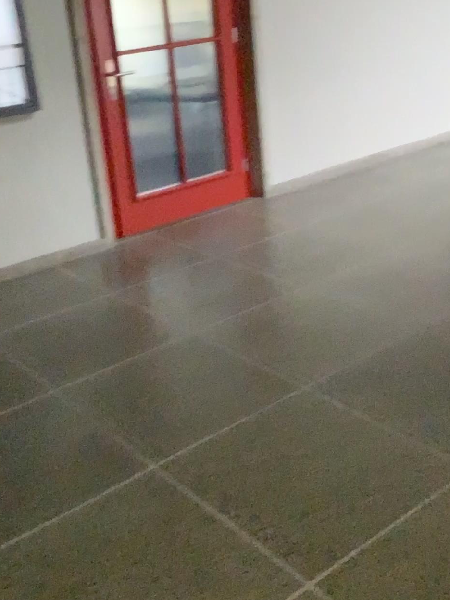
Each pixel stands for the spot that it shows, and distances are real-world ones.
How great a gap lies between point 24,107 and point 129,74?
2.49ft

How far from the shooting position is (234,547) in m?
2.15

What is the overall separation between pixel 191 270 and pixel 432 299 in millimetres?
1278

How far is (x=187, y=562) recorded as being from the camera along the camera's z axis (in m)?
2.11

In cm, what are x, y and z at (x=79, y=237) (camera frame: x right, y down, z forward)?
(-87, -37, 454)

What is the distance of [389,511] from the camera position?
7.33 ft

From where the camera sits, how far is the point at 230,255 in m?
4.30

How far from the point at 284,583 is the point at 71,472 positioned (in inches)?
32.6

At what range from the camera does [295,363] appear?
3099 mm

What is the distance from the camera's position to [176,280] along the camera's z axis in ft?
13.2

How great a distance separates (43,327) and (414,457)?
1869mm

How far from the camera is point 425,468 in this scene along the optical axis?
2.41 meters

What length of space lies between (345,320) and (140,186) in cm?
195

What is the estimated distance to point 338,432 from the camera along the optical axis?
2623 millimetres

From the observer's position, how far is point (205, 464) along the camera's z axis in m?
2.50

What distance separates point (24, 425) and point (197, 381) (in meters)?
0.67

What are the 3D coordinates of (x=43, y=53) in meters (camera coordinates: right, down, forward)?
(-1.00, -1.35, 4.08)

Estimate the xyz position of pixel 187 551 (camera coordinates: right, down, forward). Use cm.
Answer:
(-10, 67, 214)
